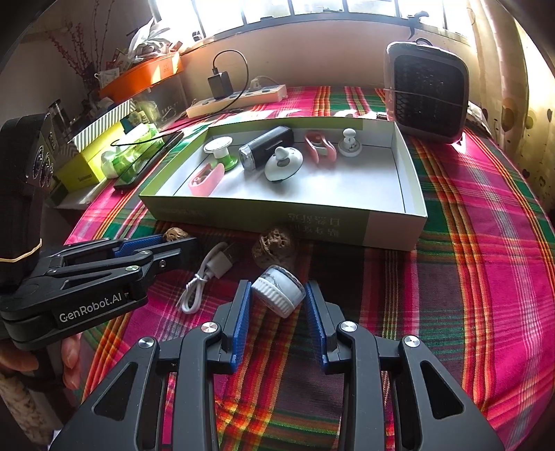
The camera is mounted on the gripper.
camera to the pink clip at (206,179) distance pls
(Unit: cm) Number only.
19.8
What's the distance from my viewpoint to the white knob at (283,165), in cm? Number only.
18.4
The white knob at (283,165) to the point at (130,85), how far, in cm? Number only.
54.3
Between the point at (369,184) and the small white ribbed cap at (279,295), which is further from where the shot was taken?
point at (369,184)
What's the range from the camera to the point at (140,126), in cm? Number only.
35.2
